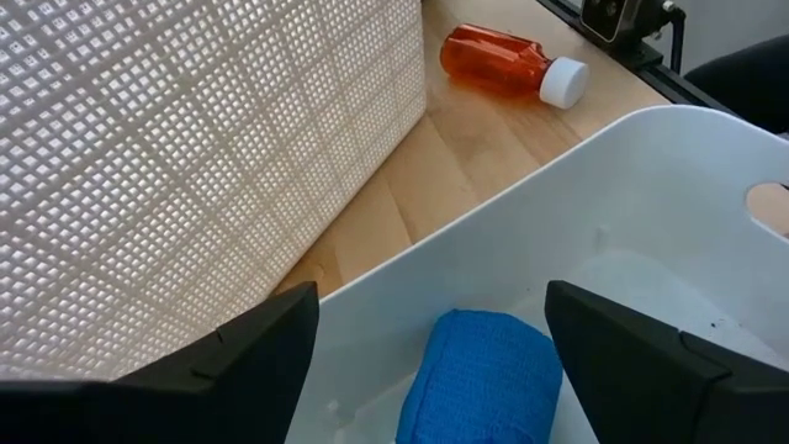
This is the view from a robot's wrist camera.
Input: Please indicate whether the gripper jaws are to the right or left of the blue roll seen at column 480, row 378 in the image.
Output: left
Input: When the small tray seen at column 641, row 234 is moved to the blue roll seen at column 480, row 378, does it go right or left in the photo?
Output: left
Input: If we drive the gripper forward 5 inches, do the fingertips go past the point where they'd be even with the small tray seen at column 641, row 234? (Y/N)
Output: Y
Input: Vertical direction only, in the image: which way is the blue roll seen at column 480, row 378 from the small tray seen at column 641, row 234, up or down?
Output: down
